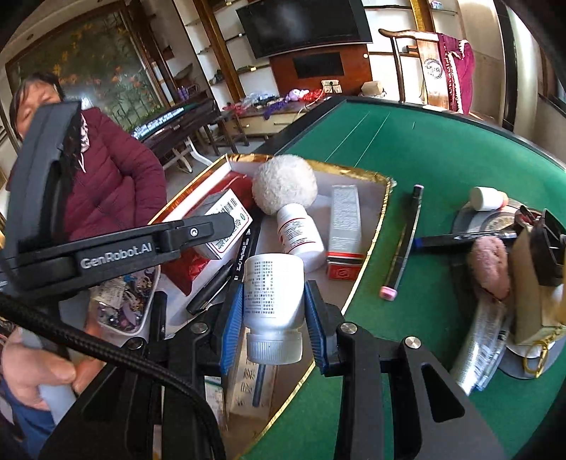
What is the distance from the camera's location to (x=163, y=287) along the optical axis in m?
0.21

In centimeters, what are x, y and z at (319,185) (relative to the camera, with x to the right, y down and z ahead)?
(5.3, -5.2, 23.1)

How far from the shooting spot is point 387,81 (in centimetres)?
136.7

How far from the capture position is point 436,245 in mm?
153

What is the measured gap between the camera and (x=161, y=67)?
2.00 metres

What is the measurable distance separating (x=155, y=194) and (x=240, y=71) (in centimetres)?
227.0

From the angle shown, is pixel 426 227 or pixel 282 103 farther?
pixel 282 103

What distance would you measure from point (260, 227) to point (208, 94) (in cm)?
294.5

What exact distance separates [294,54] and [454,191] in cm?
218.6

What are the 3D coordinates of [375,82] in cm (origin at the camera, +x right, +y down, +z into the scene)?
(86.9, -125.4, 135.3)

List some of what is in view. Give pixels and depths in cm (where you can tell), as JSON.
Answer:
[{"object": "green table", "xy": [442, 159], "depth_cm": 24.1}, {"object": "narrow carton", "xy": [345, 226], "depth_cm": 17.4}, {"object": "white pill bottle", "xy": [273, 294], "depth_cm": 10.2}, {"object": "long black pen", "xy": [403, 240], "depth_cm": 16.8}, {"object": "box", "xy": [238, 217], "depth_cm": 16.9}, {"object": "round black stand", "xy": [474, 226]}]

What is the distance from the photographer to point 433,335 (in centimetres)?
11.8

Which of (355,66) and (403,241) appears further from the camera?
(355,66)

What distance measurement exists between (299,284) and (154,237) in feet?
0.24

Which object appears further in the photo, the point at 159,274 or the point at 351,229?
the point at 159,274

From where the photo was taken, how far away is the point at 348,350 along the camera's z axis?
0.07 m

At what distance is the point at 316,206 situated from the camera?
0.23 metres

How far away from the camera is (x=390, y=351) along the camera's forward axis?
2.60 inches
